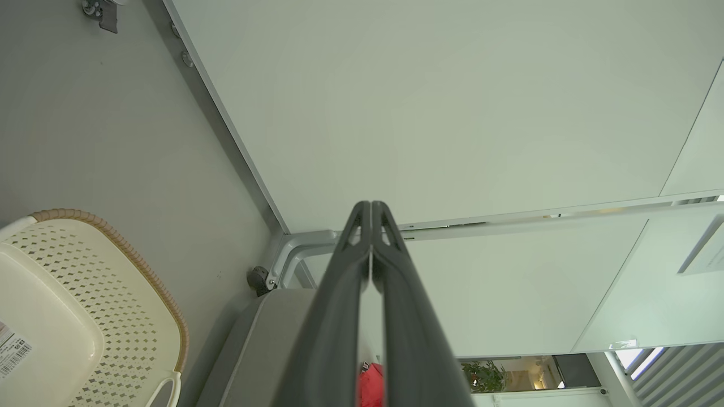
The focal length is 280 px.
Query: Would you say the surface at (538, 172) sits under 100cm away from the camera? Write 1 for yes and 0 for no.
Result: 1
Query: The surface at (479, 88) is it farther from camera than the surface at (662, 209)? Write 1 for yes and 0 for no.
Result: 0
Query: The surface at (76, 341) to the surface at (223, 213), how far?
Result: 40.3cm
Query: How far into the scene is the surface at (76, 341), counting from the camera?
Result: 38.6cm
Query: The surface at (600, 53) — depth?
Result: 54.5cm
